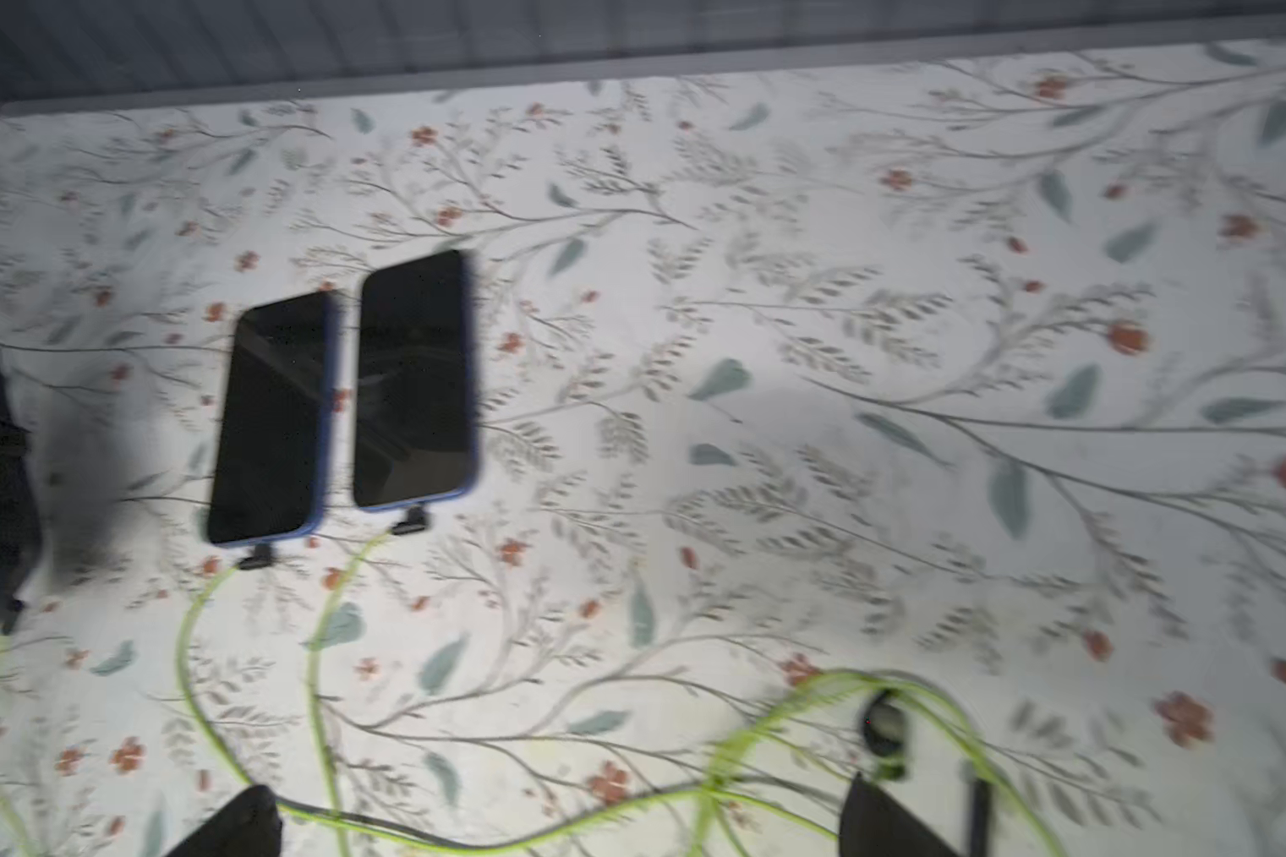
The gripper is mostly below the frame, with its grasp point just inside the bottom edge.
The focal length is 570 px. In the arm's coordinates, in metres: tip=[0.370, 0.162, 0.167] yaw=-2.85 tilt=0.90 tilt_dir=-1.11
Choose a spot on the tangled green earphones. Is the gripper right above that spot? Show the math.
Tangled green earphones: pixel (710, 781)
Where the gripper would land: (647, 794)
Error right in the picture ≈ 0.026 m
Error up in the picture ≈ 0.006 m
Picture right, in the arm's axes = (cos(yaw), sin(yaw)) = (cos(-2.85), sin(-2.85)) = (-0.958, -0.287)
Picture up, in the arm's axes = (-sin(yaw), cos(yaw)) = (0.287, -0.958)
Move = error right × picture right + error up × picture up = 0.026 × (-0.958, -0.287) + 0.006 × (0.287, -0.958) = (-0.023, -0.013) m
Goal = tip + move = (0.370, 0.162) + (-0.023, -0.013) = (0.347, 0.149) m
Distance to move = √((-0.023)² + (-0.013)²) = 0.026 m
Lined up (within 0.02 m)? 0.026 ≥ 0.02, so no
